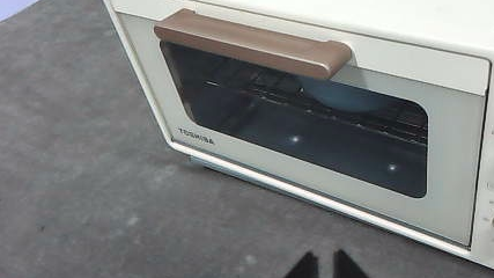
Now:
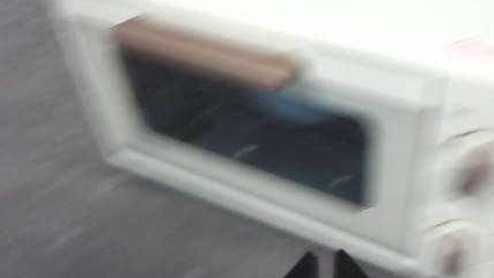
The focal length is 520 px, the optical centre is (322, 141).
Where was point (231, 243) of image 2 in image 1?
[281, 232]
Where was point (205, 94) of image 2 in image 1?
[252, 85]
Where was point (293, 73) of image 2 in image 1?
[339, 62]
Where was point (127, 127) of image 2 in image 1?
[178, 119]
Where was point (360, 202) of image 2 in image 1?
[410, 191]
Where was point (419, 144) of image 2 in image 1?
[472, 131]
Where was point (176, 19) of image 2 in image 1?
[221, 10]
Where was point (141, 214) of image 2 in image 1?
[194, 204]
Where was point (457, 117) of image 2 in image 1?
out of view
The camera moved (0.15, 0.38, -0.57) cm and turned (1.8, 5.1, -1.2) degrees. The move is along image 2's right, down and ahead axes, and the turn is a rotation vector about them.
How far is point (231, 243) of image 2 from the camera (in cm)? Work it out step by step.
Match in image 1: (281, 232)
Lens distortion: small
Corrected for the turn = (281, 232) rotated by (-1.8, -5.1, 1.2) degrees = (231, 249)
Shift in y = 249 - 243 = 6 px, too small to triangulate
Depth by eye: about 44.9 cm
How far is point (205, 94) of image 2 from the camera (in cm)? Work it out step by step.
Match in image 1: (252, 85)
Lens distortion: small
Corrected for the turn = (252, 85) rotated by (-1.8, -5.1, 1.2) degrees = (205, 99)
Shift in y = 99 - 94 = 5 px, too small to triangulate
Depth by eye: about 38.7 cm
